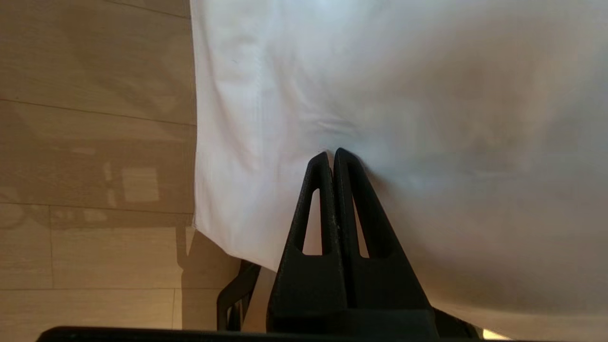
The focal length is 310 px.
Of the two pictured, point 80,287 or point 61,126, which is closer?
point 61,126

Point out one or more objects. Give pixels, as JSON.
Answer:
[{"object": "smooth cloth", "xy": [380, 94]}]

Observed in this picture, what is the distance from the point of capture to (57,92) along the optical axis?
0.58m

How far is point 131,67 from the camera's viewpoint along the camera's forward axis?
593 mm

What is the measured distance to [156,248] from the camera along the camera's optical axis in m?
0.72

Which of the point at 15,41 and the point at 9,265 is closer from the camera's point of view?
the point at 15,41

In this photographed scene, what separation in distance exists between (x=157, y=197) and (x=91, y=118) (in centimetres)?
20.5

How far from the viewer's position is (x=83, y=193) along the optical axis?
2.122 feet

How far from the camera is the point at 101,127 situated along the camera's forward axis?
614mm

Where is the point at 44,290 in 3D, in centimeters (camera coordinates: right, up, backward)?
(-59.2, -26.3, -69.3)

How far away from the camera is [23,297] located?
688 mm

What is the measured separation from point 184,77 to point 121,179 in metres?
0.26

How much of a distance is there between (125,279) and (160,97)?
1.452 feet

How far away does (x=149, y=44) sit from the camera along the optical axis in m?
0.59

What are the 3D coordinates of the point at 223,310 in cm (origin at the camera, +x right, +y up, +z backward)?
(-14.6, -24.3, -54.8)

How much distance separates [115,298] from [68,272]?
0.12 meters

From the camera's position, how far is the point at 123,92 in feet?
1.98
